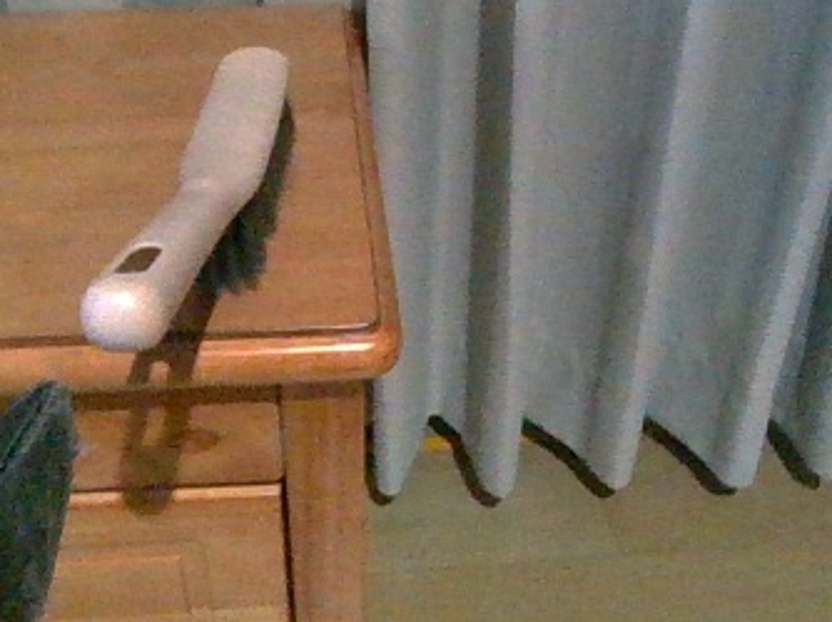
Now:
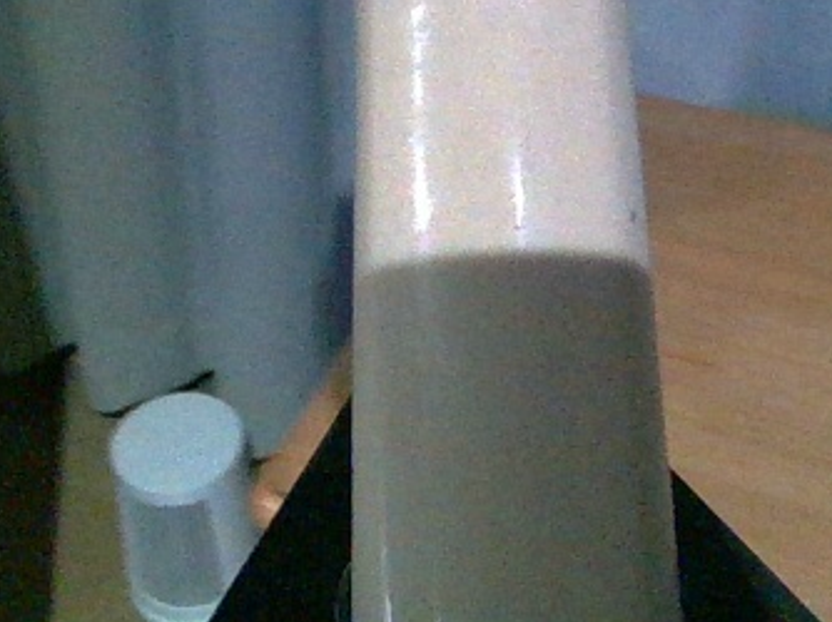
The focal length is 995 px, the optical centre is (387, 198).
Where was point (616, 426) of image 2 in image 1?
on the gripper
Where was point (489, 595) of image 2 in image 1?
out of view
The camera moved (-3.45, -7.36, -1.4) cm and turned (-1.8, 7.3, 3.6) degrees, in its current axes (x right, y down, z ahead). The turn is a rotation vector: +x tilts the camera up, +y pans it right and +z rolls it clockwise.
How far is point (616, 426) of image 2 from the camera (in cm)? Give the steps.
Match in image 1: it moves with the camera, so can't triangulate
Depth by eye ≈ 6.9 cm
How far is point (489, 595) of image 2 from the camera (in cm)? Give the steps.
Match in image 1: out of view, so can't triangulate
Depth by eye ≈ 6.4 cm
